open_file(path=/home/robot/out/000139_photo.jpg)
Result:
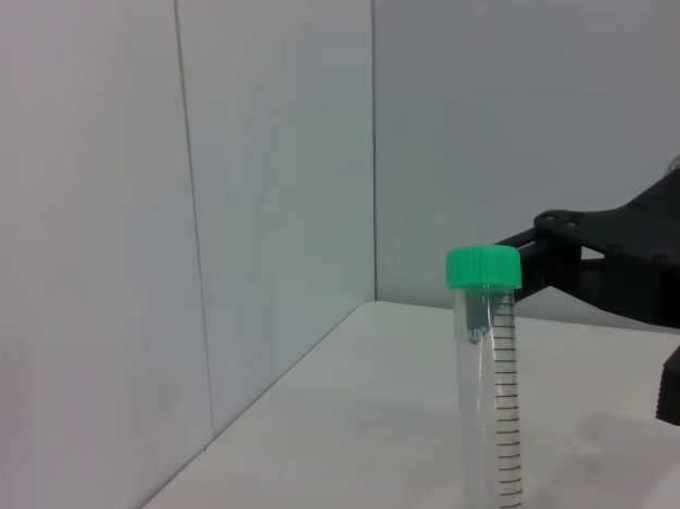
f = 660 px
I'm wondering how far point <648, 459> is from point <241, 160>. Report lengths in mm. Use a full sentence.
A string stretched from point <241, 160> to point <648, 459> would measure 405 millimeters.

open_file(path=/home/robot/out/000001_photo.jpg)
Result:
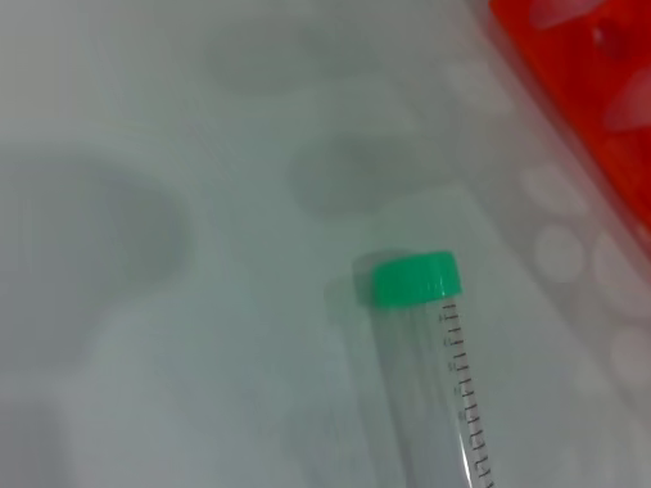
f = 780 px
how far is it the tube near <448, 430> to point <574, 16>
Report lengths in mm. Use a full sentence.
The real-world distance between the tube near <448, 430> and point <574, 16> is approximately 114 millimeters.

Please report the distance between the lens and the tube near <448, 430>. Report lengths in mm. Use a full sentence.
The z-distance from the camera to the tube near <448, 430> is 197 millimeters.

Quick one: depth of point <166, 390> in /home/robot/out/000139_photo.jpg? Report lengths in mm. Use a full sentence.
By my estimate, point <166, 390> in /home/robot/out/000139_photo.jpg is 495 millimeters from the camera.

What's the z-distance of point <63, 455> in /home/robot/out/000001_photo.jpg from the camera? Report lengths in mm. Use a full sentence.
The picture puts point <63, 455> in /home/robot/out/000001_photo.jpg at a depth of 163 millimeters.

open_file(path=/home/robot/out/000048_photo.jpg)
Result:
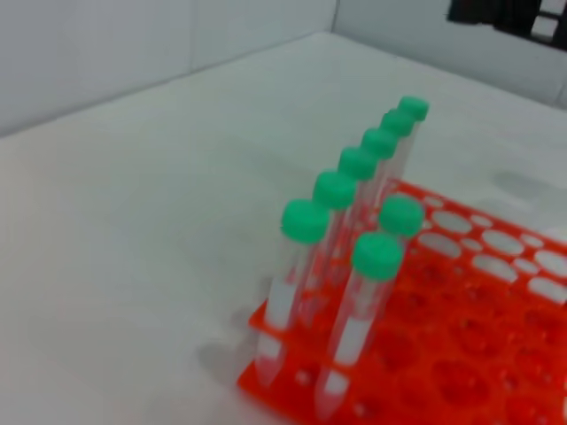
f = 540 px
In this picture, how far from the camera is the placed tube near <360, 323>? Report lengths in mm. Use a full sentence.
The camera depth at the placed tube near <360, 323> is 241 millimeters.

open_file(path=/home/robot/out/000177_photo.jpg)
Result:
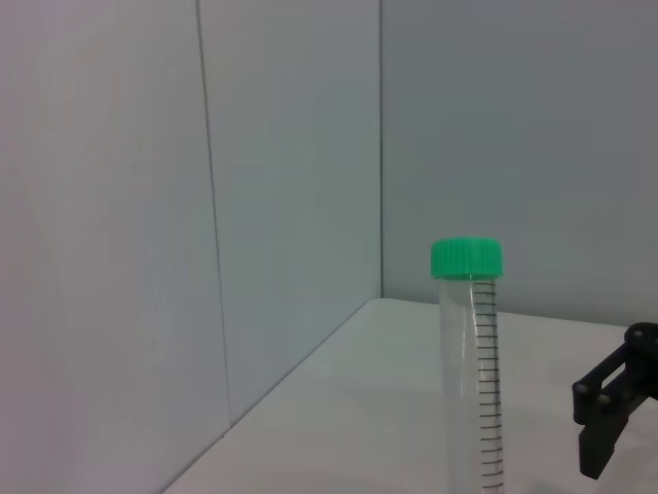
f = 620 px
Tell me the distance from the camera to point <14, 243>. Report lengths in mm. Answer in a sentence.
The distance from the camera to point <14, 243> comes out to 346 millimeters.

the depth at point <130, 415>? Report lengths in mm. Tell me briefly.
The range from the camera to point <130, 415> is 446 millimeters.

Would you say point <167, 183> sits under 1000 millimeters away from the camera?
yes

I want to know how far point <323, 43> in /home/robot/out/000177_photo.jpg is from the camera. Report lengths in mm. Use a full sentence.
Relative to the camera, point <323, 43> in /home/robot/out/000177_photo.jpg sits at a depth of 653 millimeters.

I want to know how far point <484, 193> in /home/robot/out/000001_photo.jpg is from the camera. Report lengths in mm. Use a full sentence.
The estimated depth of point <484, 193> in /home/robot/out/000001_photo.jpg from the camera is 217 millimeters.

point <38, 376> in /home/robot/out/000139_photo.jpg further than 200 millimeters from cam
yes

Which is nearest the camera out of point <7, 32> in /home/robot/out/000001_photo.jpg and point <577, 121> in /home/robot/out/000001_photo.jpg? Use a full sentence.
Comparing how far point <7, 32> in /home/robot/out/000001_photo.jpg and point <577, 121> in /home/robot/out/000001_photo.jpg are from the camera, the nearer is point <7, 32> in /home/robot/out/000001_photo.jpg.

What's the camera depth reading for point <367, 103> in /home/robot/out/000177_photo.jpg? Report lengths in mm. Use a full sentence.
Along the camera's viewing axis, point <367, 103> in /home/robot/out/000177_photo.jpg is 781 millimeters out.

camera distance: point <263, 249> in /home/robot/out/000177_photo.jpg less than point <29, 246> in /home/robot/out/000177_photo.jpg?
no

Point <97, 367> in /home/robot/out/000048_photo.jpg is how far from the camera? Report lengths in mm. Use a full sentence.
Relative to the camera, point <97, 367> in /home/robot/out/000048_photo.jpg sits at a depth of 294 millimeters.

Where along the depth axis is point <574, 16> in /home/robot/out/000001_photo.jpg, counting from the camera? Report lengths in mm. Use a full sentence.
The distance from the camera to point <574, 16> in /home/robot/out/000001_photo.jpg is 211 millimeters.

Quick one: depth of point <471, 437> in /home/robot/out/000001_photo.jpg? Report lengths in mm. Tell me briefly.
The depth of point <471, 437> in /home/robot/out/000001_photo.jpg is 199 millimeters.

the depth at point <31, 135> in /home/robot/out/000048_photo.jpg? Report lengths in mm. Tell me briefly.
The depth of point <31, 135> in /home/robot/out/000048_photo.jpg is 480 millimeters.

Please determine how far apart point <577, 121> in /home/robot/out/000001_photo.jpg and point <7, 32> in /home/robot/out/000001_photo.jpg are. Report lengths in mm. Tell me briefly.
Straight-line distance, point <577, 121> in /home/robot/out/000001_photo.jpg to point <7, 32> in /home/robot/out/000001_photo.jpg: 150 millimeters.

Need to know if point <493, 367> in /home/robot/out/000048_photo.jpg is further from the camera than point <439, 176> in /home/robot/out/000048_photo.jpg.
no

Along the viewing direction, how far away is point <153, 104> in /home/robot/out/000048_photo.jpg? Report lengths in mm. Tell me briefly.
Point <153, 104> in /home/robot/out/000048_photo.jpg appears at a camera distance of 579 millimeters.

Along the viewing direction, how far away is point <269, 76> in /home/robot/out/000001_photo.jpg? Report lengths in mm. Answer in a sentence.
The distance from the camera to point <269, 76> in /home/robot/out/000001_photo.jpg comes out to 200 millimeters.

